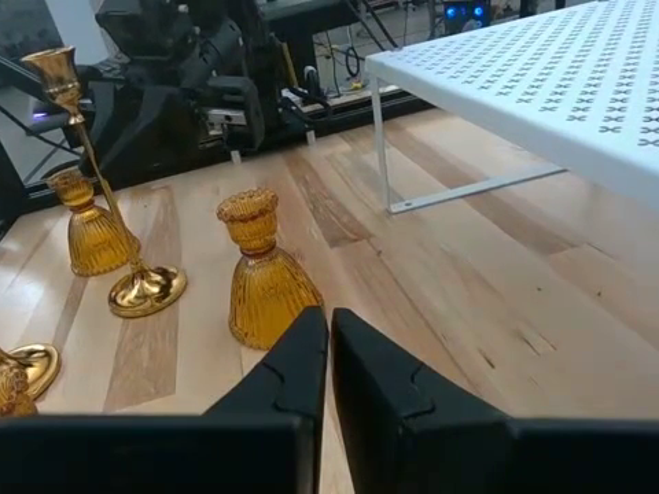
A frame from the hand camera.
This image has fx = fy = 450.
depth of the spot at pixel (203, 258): 39.6 centimetres.
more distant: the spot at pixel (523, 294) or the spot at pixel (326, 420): The spot at pixel (523, 294).
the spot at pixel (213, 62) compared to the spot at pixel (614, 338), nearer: The spot at pixel (614, 338).
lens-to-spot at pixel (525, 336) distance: 27.0 centimetres.
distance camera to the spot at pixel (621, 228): 34.5 centimetres.
